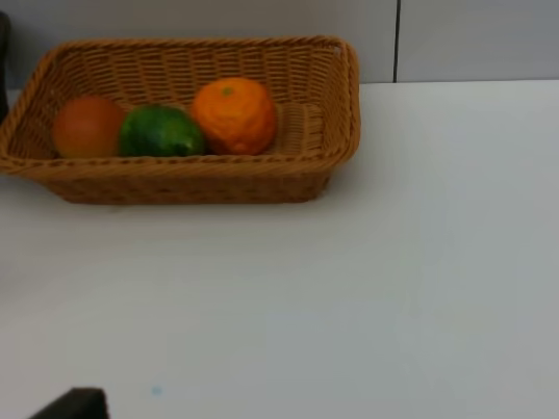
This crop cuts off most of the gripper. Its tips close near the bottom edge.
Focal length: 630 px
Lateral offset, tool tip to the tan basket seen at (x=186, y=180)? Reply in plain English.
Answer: Roughly 120 millimeters to the left.
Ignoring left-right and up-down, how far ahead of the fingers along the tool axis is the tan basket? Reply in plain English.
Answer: About 396 millimeters.
